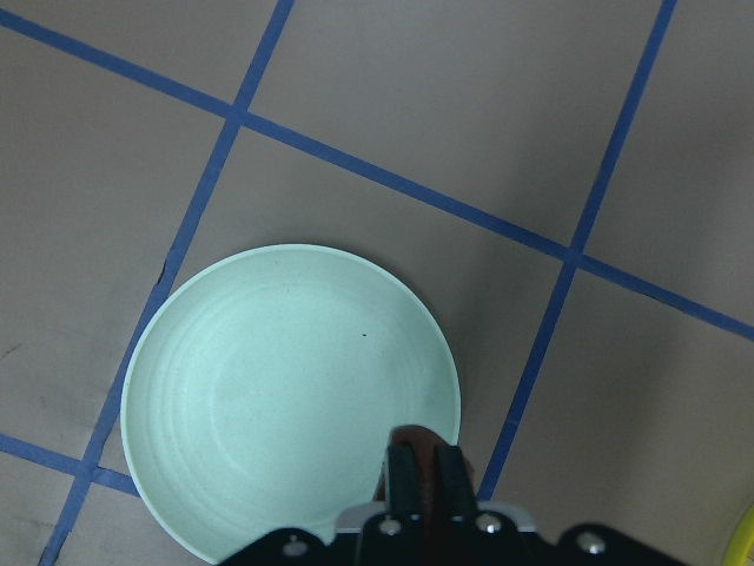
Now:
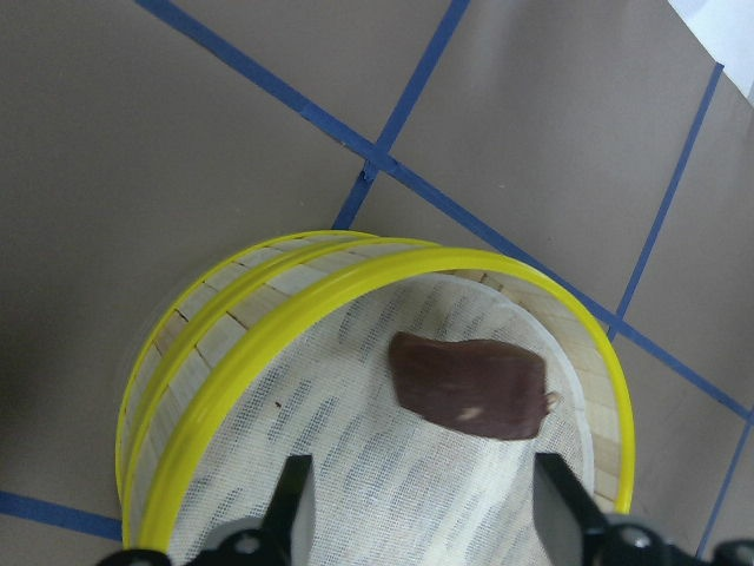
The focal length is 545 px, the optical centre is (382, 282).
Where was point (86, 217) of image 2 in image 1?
[689, 469]
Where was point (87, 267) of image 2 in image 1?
[692, 502]
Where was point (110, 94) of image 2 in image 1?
[695, 386]
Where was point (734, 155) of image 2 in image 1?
out of view
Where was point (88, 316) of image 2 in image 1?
[695, 536]
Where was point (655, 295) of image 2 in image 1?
out of view
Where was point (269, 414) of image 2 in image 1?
out of view
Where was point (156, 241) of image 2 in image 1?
[729, 478]
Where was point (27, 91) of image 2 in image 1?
[652, 395]
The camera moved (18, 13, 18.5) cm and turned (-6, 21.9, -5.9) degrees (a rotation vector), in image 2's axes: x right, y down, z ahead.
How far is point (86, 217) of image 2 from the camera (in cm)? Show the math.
Match in image 1: (689, 469)
Lens distortion: small
Corrected for the turn = (689, 469) rotated by (6, -21.9, 5.9) degrees = (435, 405)
Shift in x = 435 − 86 = 349 px
Pixels from centre = 435 − 382 = 53 px
Depth = (focal length × move right − pixels from centre × move ahead) / shift = (545 × 18 − 53 × 18.5) / 349 = (9810 − 980.5) / 349 = 8829.5 / 349 = 25.3 cm
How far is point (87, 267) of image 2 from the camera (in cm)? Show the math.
Match in image 1: (692, 502)
Lens distortion: small
Corrected for the turn = (692, 502) rotated by (6, -21.9, 5.9) degrees = (433, 433)
Shift in x = 433 − 87 = 346 px
Pixels from centre = 433 − 382 = 51 px
Depth = (focal length × move right − pixels from centre × move ahead) / shift = (545 × 18 − 51 × 18.5) / 346 = (9810 − 943.5) / 346 = 8866.5 / 346 = 25.6 cm
